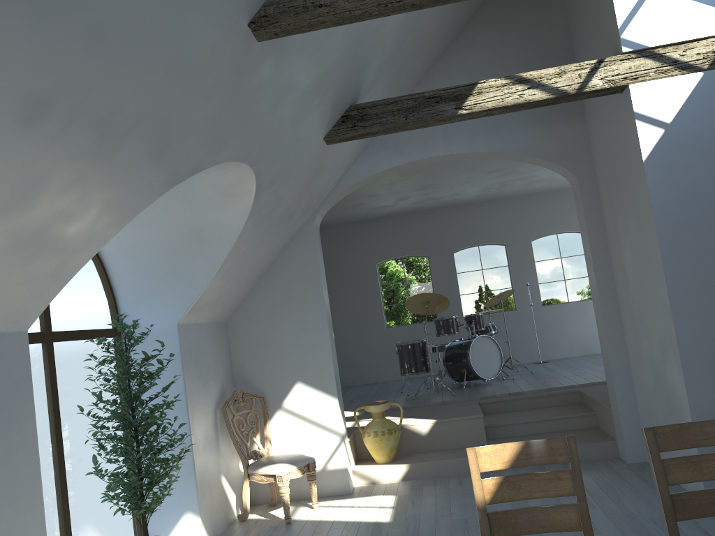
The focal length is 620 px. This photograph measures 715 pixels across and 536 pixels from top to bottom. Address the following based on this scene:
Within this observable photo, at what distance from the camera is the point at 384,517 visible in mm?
5101

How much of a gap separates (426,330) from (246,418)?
5705 mm

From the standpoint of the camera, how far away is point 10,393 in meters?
3.02

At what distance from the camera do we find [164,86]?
277cm

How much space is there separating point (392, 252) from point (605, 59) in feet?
22.3

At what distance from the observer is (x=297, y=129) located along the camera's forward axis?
436 centimetres

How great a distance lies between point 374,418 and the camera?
6.38 meters

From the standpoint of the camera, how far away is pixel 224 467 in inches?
220

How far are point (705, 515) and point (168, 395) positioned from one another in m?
3.49

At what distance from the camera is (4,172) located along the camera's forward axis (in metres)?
2.31

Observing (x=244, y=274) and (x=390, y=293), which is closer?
(x=244, y=274)

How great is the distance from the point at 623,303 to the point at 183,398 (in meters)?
3.93

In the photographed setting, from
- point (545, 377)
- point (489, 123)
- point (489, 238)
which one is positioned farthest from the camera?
point (489, 238)

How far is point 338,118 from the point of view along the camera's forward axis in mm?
4908

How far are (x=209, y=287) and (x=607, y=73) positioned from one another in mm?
3529

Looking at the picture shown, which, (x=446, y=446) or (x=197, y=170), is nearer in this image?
(x=197, y=170)

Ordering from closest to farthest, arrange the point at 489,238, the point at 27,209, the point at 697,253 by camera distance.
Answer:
1. the point at 27,209
2. the point at 697,253
3. the point at 489,238

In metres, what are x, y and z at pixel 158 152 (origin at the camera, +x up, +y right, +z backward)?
(0.58, -0.99, -3.09)

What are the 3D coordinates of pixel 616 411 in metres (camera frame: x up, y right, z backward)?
(-1.34, 2.41, -5.78)

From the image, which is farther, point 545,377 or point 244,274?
point 545,377

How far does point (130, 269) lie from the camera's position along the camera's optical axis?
5.02 meters

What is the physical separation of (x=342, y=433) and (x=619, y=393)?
8.57ft

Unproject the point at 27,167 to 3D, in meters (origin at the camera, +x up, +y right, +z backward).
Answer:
(0.39, -1.28, -2.40)
